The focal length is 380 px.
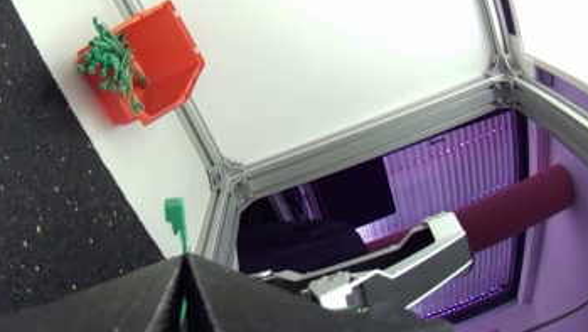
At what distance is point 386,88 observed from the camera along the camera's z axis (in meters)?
0.838

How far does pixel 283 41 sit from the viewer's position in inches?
30.69

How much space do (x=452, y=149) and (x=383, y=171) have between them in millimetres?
1036

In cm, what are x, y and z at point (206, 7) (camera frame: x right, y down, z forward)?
(-16.8, -33.1, 73.4)

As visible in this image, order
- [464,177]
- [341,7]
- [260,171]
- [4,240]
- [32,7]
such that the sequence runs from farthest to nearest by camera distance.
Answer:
[464,177] → [260,171] → [341,7] → [32,7] → [4,240]

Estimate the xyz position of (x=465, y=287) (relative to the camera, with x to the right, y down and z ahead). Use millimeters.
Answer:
(1823, 1183, 3500)

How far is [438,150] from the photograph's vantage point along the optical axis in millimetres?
2824

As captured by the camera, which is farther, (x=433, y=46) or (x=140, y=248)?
(x=433, y=46)

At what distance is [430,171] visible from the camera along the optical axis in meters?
2.901

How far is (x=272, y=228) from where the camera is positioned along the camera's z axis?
1.239 m

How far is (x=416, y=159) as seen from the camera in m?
2.849

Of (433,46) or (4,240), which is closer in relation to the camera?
(4,240)

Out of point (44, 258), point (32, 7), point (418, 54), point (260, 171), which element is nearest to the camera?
point (44, 258)

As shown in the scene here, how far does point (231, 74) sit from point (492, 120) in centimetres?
260.6

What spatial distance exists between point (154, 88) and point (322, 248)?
733 millimetres

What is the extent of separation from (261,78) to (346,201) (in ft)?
4.735

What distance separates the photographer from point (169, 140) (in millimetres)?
714

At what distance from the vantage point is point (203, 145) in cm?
84.5

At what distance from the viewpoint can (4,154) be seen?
0.287m

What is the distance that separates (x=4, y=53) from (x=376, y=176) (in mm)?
1975

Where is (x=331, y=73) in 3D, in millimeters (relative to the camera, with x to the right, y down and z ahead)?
(87, -198, 818)

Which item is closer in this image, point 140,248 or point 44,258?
point 44,258

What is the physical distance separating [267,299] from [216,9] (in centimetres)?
77.0
